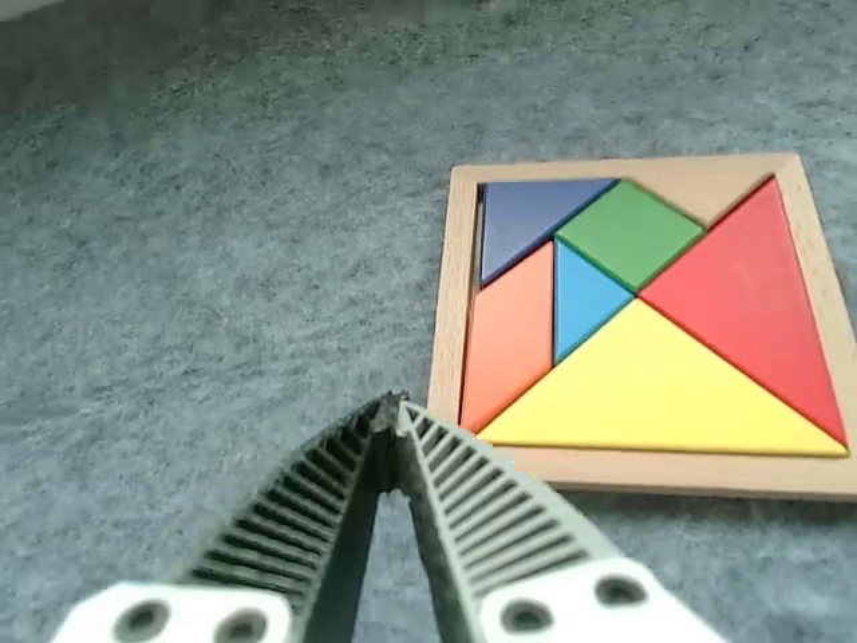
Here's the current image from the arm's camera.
Q: Hooking the big red triangle at pixel (742, 307) and towing it rightward across the picture would take it which way, toward the centre or away from the centre?
A: away from the centre
Q: Which direction, left or right, must x grow across the image so that the small light blue triangle at pixel (583, 299) gets a larger x than the big red triangle at pixel (742, 307)?
A: left
Q: Suppose the lens faces north horizontally: is the big yellow triangle at pixel (656, 395) more to the east or west of the image centre?
A: east
